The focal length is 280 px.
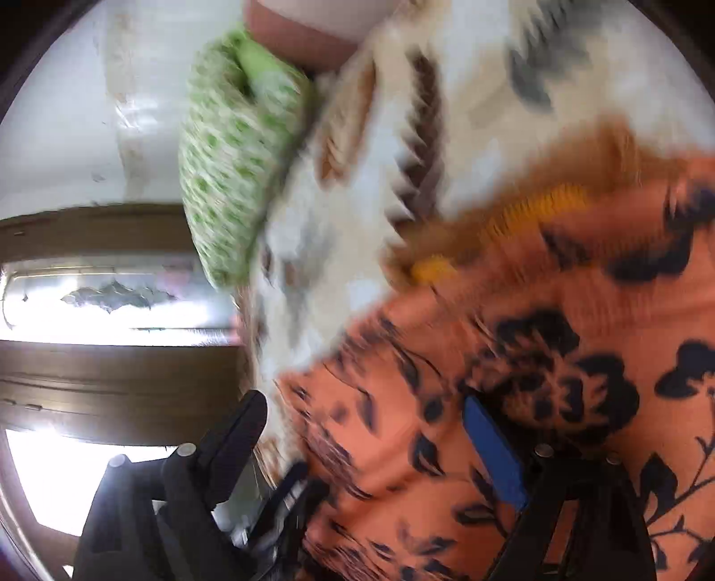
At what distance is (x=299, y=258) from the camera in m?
0.35

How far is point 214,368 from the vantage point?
92.0 centimetres

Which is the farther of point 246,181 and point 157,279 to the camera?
point 157,279

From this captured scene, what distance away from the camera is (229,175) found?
0.35 m

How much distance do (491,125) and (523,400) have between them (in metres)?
0.14

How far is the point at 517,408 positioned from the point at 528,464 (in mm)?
33

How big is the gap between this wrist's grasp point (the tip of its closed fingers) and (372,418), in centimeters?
4.6

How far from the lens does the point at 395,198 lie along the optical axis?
0.618 ft

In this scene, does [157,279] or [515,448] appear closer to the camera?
[515,448]

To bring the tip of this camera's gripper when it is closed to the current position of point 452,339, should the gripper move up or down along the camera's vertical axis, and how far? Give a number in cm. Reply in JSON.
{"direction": "up", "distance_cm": 2.5}

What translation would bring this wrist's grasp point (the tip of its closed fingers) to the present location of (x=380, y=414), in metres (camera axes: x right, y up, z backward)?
(0.010, -0.024, -0.030)

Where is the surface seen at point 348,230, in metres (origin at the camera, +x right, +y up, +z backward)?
(-0.013, 0.078, -0.247)

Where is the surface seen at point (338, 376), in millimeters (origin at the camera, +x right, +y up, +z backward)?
(-18, -46, -202)

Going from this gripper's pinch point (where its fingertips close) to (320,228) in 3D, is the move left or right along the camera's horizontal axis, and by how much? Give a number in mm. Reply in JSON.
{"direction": "left", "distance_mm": 49}

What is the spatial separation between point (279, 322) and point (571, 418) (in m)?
0.41

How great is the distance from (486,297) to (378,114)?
20.6cm

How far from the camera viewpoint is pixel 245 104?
0.26 m

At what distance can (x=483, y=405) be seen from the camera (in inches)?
3.87

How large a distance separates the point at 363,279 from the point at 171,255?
1.02m

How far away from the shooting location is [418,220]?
16.8 centimetres

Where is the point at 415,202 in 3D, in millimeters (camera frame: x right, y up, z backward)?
(35, 74, -169)

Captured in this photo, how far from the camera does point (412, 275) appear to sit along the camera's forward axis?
0.15 meters

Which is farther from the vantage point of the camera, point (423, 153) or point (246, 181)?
point (246, 181)

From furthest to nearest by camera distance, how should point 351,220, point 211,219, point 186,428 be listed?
point 186,428 → point 211,219 → point 351,220

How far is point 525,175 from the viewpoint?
10.0cm

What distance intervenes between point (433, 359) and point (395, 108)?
0.20 meters

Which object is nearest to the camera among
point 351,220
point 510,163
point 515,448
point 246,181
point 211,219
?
point 515,448
